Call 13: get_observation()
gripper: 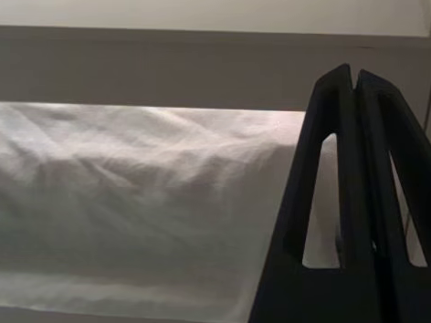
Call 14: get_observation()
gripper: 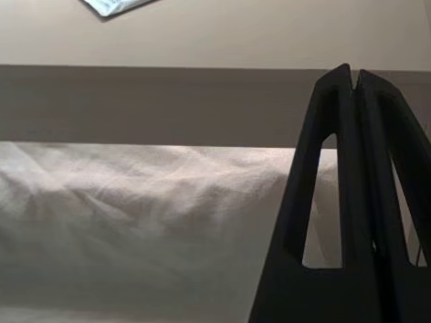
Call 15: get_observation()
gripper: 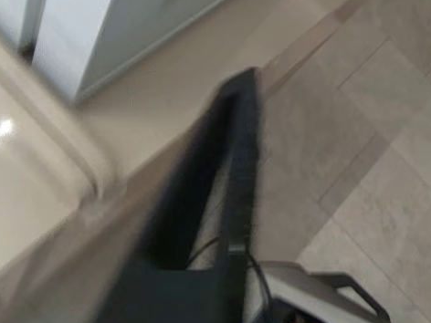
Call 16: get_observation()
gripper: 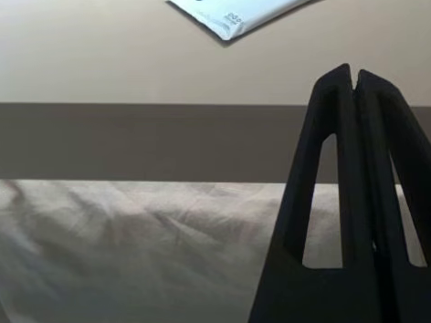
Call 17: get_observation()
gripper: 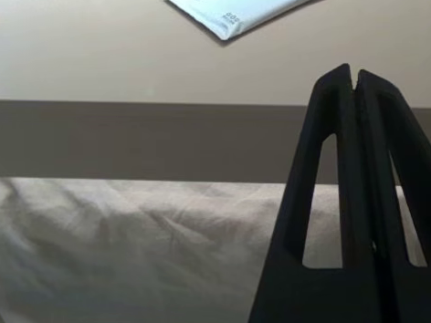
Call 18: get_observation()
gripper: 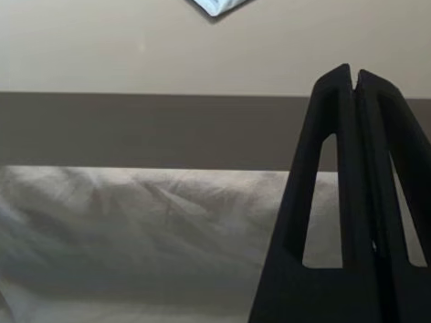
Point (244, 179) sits seven hundred forty-two millimetres from the camera.
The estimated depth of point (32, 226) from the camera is eight hundred twenty-six millimetres.
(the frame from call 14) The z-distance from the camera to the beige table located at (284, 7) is five hundred eighty-four millimetres.
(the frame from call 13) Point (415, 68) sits five hundred sixty-three millimetres from the camera.
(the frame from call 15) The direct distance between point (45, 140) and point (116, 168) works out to fifty-nine millimetres.
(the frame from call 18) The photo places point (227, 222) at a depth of seven hundred fifty-six millimetres.
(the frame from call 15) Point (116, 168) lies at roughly four hundred forty millimetres from the camera.
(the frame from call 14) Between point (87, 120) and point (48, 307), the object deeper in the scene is point (48, 307).
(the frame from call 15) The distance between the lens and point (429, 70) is one thousand nine hundred fifty-five millimetres.
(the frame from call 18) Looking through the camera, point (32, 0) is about four hundred ninety millimetres away.
